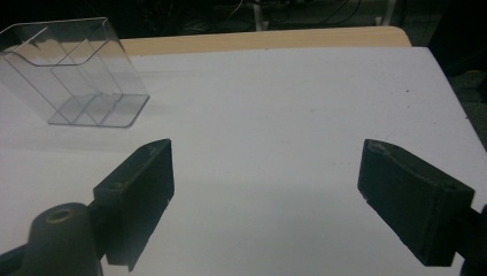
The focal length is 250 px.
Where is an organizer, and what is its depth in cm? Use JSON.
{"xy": [83, 96], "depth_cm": 26.9}
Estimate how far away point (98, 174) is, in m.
0.253
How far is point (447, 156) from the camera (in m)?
0.204
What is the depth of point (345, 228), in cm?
18.1
